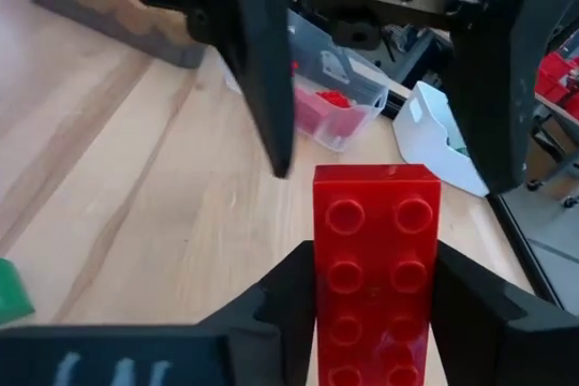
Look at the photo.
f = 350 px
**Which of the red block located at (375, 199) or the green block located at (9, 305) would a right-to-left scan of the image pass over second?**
the green block

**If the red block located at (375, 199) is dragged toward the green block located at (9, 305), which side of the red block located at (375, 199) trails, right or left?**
right

